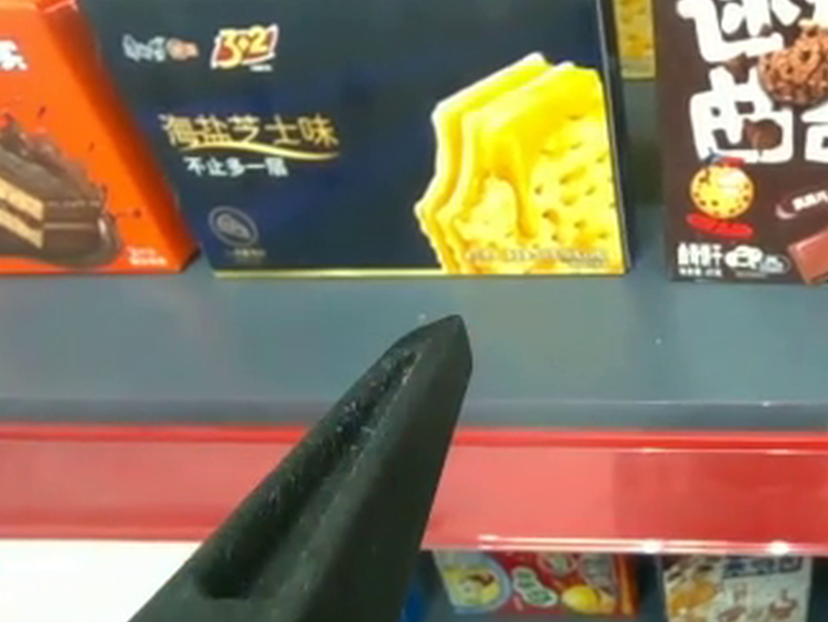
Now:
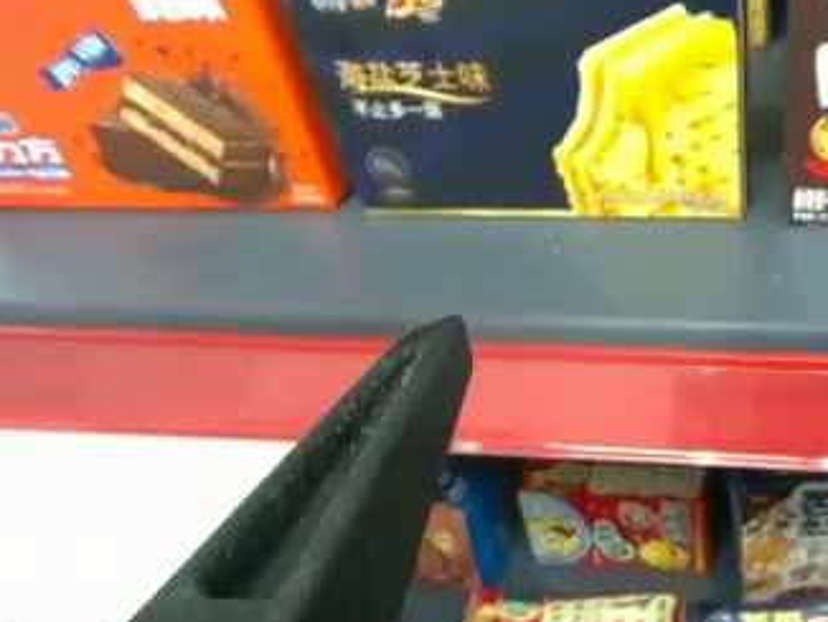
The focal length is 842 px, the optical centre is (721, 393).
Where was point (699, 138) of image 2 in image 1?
[572, 193]
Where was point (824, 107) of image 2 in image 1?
[702, 159]
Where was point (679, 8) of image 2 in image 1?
[537, 58]
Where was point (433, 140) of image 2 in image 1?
[280, 199]
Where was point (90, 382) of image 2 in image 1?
out of view
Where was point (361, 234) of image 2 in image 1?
[212, 299]
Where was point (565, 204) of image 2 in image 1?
[433, 263]
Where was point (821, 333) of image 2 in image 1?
[703, 406]
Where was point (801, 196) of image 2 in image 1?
[685, 251]
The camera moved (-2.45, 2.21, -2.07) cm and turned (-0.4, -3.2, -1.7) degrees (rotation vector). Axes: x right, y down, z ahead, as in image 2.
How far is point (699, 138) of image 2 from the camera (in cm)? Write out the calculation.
Same point in image 1: (572, 193)
Lens distortion: small
Without the rotation = (572, 193) rotated by (0.4, 3.2, 1.7) degrees = (626, 185)
Disparity in x = 626 − 699 = -73 px
Pixels from centre = 626 − 721 = -95 px
Depth = (focal length × move right − pixels from centre × move ahead) / disparity = (842 × (-2.45) − (-95) × (-2.07)) / (-73) = (-2062.9 − 196.65) / (-73) = -2259.55 / (-73) = 31.0 cm
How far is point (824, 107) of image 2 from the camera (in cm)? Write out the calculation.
Same point in image 1: (702, 159)
Lens distortion: small
Without the rotation = (702, 159) rotated by (0.4, 3.2, 1.7) degrees = (756, 153)
Disparity in x = 756 − 824 = -68 px
Pixels from centre = 756 − 721 = 35 px
Depth = (focal length × move right − pixels from centre × move ahead) / disparity = (842 × (-2.45) − 35 × (-2.07)) / (-68) = (-2062.9 − (-72.45)) / (-68) = -1990.45 / (-68) = 29.3 cm
